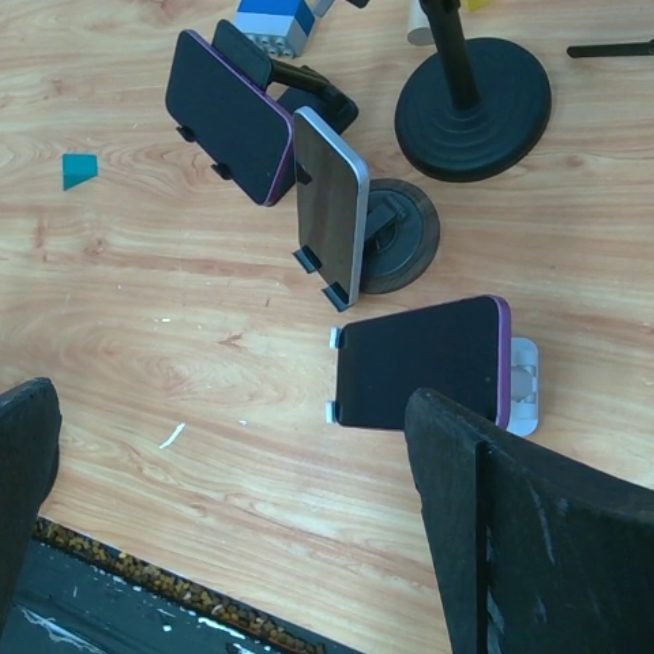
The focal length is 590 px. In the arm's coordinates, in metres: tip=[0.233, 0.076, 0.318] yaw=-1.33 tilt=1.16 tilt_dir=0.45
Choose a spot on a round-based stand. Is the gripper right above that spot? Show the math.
Round-based stand: at (461, 143)
Going straight down, the gripper lands at: (436, 438)
Gap right in the image ≈ 0.038 m
Gap up in the image ≈ 0.213 m
Image right, in the arm's axes = (cos(yaw), sin(yaw)) = (cos(-1.33), sin(-1.33)) = (0.238, -0.971)
Image up, in the arm's axes = (-sin(yaw), cos(yaw)) = (0.971, 0.238)
Move = gap right × image right + gap up × image up = 0.038 × (0.238, -0.971) + 0.213 × (0.971, 0.238) = (0.216, 0.014) m
Target = tip + move = (0.233, 0.076) + (0.216, 0.014) = (0.449, 0.090) m
Distance to move = √(0.216² + 0.014²) = 0.216 m
Lined up (within 0.02 m)? 0.216 ≥ 0.02, so no
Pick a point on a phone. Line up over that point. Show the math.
Phone: at (333, 177)
Going straight down, the gripper lands at: (436, 438)
Gap right in the image ≈ -0.028 m
Gap up in the image ≈ 0.151 m
Image right, in the arm's axes = (cos(yaw), sin(yaw)) = (cos(-1.33), sin(-1.33)) = (0.238, -0.971)
Image up, in the arm's axes = (-sin(yaw), cos(yaw)) = (0.971, 0.238)
Move = gap right × image right + gap up × image up = -0.028 × (0.238, -0.971) + 0.151 × (0.971, 0.238) = (0.140, 0.063) m
Target = tip + move = (0.233, 0.076) + (0.140, 0.063) = (0.373, 0.139) m
Distance to move = √(0.140² + 0.063²) = 0.154 m
Lined up before moving (within 0.02 m)? 0.154 ≥ 0.02, so no
